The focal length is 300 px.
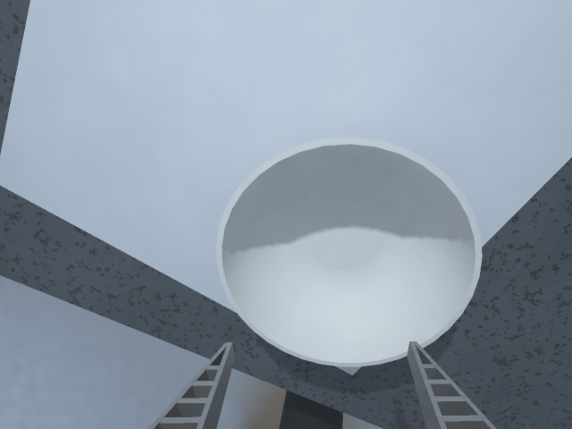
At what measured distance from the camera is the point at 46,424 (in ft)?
5.647

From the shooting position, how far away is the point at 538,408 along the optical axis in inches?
8.65

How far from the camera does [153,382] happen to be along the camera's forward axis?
4.793ft

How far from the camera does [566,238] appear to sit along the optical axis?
0.167 metres

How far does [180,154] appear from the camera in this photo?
0.193 metres

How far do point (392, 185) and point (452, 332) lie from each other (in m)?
0.126

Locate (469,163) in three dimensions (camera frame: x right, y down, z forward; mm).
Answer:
(106, -29, 162)

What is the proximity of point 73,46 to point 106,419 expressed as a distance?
1974 mm

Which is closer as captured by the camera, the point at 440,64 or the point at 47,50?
the point at 440,64

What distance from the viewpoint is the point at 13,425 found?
5.800 feet

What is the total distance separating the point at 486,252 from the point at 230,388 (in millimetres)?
1474

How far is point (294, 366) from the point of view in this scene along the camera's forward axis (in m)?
0.246

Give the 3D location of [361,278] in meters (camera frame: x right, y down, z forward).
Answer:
(0.052, 0.043, 0.198)

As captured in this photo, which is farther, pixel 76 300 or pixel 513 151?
pixel 76 300

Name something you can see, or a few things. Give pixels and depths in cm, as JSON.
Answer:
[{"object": "bowl", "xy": [349, 251], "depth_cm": 19.3}]

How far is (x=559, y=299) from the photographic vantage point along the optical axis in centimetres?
18.2

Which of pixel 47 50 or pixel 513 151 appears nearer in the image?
pixel 513 151

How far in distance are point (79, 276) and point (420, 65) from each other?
0.271 m
